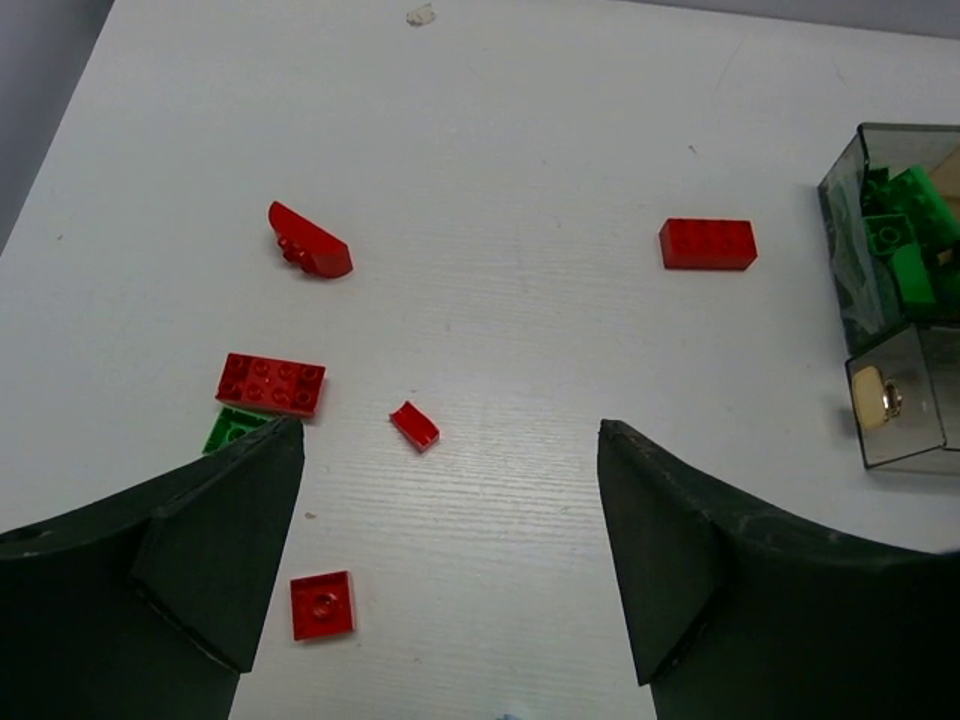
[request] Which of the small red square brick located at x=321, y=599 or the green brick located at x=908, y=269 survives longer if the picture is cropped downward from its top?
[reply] the small red square brick
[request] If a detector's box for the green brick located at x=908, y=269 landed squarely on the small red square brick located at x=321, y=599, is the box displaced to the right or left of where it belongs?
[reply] left
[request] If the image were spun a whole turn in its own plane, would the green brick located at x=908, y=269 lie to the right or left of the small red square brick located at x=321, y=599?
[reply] right
